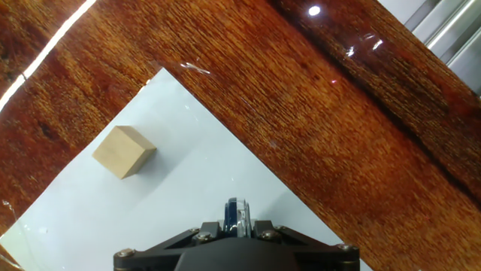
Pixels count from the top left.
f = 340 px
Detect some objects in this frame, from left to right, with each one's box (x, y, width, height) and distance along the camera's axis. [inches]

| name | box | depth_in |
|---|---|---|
| white paper sheet | [0, 70, 341, 201] | 11.6 |
| wooden cube | [92, 126, 64, 53] | 10.2 |

